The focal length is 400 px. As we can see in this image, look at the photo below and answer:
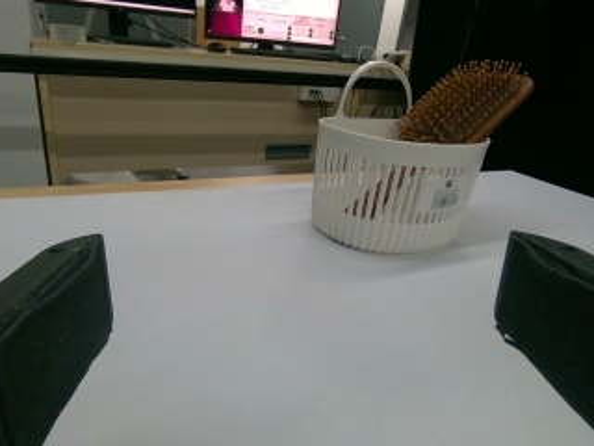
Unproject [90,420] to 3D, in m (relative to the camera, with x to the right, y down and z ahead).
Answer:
(-0.094, 0.090, 0.173)

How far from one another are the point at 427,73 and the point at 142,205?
126.4 centimetres

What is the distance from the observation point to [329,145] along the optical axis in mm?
354

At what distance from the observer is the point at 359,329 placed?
26.2cm

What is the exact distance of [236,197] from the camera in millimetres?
457

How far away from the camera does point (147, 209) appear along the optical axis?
400 mm

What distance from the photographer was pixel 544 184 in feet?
2.159

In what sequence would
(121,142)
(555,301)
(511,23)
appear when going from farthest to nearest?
1. (121,142)
2. (511,23)
3. (555,301)

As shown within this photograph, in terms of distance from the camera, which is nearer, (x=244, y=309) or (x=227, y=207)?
(x=244, y=309)

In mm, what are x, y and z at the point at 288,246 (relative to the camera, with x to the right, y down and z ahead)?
(-8, 21, 359)

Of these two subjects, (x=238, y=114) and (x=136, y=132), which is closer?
(x=136, y=132)

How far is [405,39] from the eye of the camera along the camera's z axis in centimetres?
290.8

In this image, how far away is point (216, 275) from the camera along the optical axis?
0.299 meters

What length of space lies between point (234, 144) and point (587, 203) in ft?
3.983

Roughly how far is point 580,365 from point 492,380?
0.599 feet

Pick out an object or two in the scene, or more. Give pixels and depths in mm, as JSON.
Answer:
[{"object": "white slatted basket", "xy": [396, 201], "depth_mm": 341}, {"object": "brown wooden hairbrush", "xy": [464, 101], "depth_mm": 396}]

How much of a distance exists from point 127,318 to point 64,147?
1278mm

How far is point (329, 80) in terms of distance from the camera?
131.2cm
